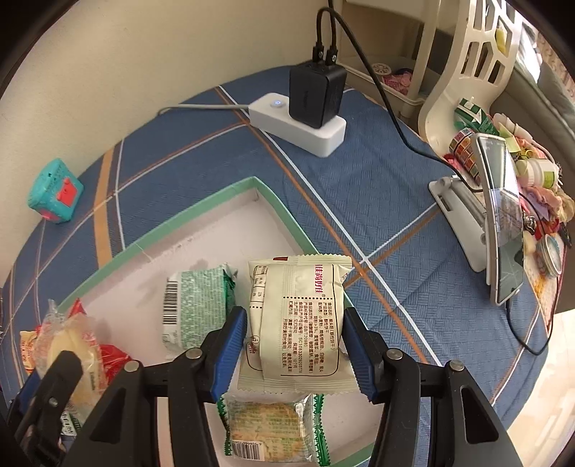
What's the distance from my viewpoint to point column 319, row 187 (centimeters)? Somewhere near 20.7 cm.
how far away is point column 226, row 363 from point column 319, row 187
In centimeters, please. Roughly 17.6 cm in a straight line.
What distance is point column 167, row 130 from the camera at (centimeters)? It's 25.9 cm away.
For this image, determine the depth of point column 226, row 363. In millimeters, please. About 80 mm.
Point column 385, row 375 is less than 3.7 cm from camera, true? No.
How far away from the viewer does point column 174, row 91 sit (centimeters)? Roughly 27.0 cm.
